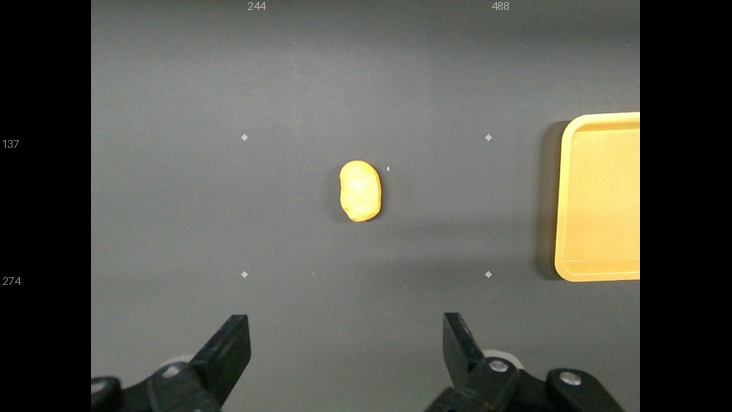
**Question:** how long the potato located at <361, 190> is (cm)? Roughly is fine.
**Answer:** 9

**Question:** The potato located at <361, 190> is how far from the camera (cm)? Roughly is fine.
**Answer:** 50

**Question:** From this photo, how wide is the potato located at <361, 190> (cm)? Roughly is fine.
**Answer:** 7

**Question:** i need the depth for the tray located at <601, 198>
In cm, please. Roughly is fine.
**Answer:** 53

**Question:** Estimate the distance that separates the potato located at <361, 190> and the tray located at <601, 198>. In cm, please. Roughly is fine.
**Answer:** 39

